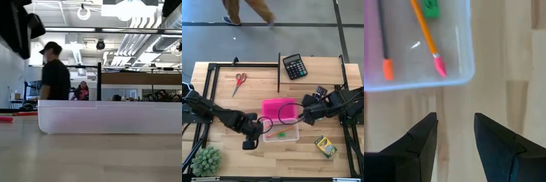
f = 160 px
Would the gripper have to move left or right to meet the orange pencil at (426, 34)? Left
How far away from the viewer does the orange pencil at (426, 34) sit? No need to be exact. About 0.20 meters
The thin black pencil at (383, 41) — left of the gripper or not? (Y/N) Y
